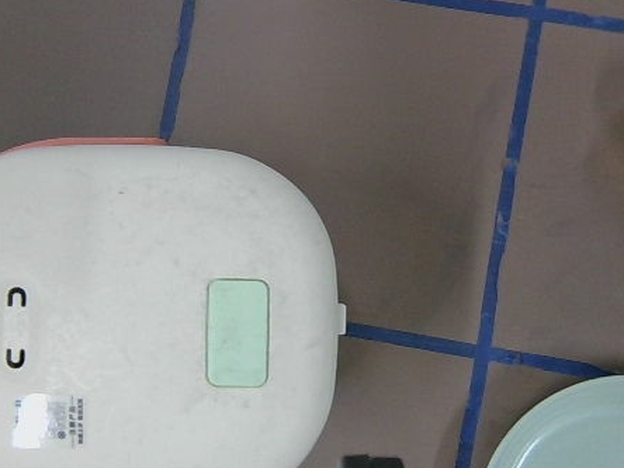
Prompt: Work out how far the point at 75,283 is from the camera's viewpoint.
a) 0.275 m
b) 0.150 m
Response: a) 0.275 m

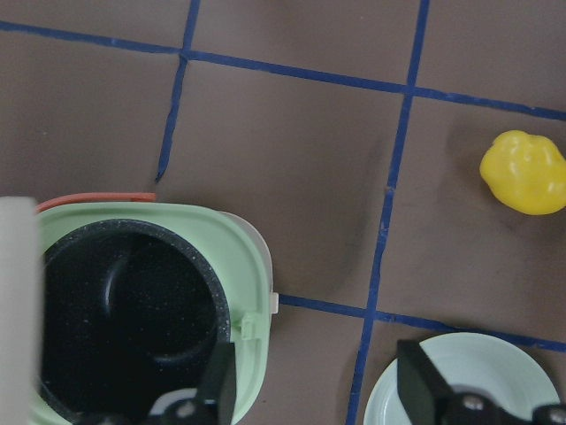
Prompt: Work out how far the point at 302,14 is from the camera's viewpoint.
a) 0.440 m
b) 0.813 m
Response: a) 0.440 m

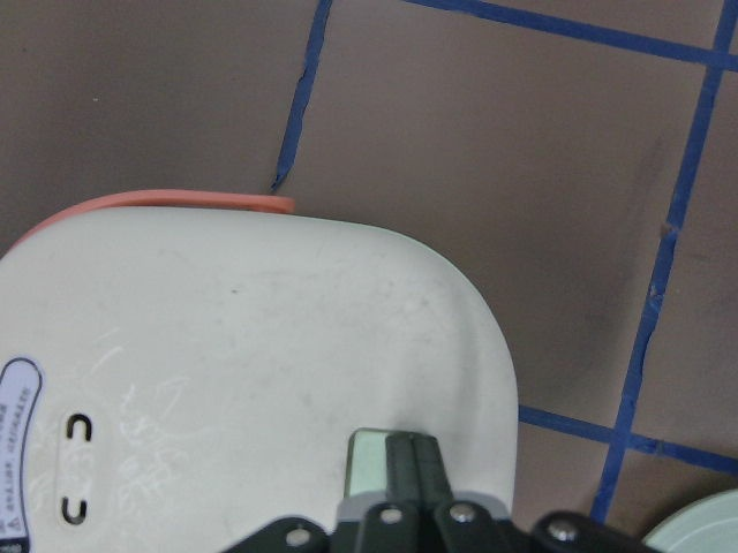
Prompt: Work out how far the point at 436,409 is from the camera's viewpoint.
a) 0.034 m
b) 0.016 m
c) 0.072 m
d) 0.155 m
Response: d) 0.155 m

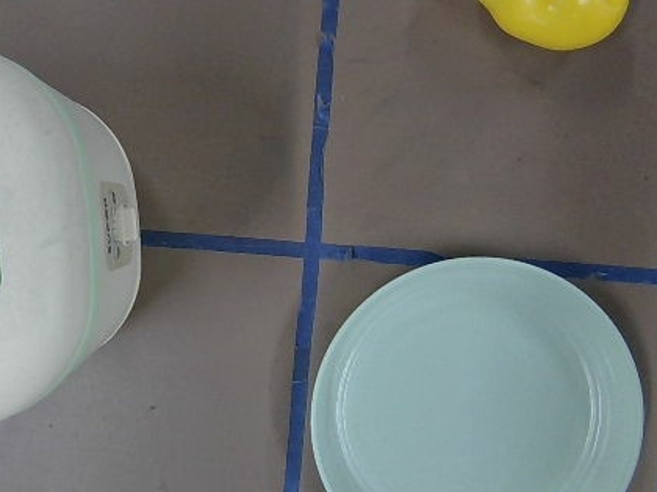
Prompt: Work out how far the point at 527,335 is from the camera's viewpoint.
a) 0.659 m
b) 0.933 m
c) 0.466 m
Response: c) 0.466 m

